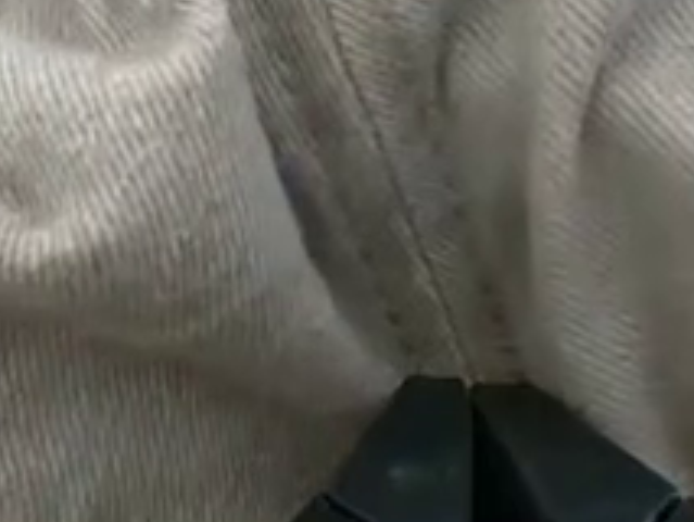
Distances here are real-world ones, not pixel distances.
Give me the direct distance from the spot at [597, 367] to the spot at [581, 96].
0.032 meters.
The spot at [597, 367] — depth?
0.123 meters.
Estimate the distance between the camera and the spot at [83, 513].
0.126 meters.
does the spot at [47, 406] sit further than 0.3 meters away from the lens
True or false?
False.
Camera distance of the spot at [223, 363]?
0.123 meters.
Estimate the distance between the camera and the spot at [131, 494].
0.127 meters.
Determine the distance from the spot at [131, 494] to the spot at [223, 363].
0.020 meters.
Estimate the real-world distance between the spot at [83, 513] and the spot at [47, 406].
0.014 meters.
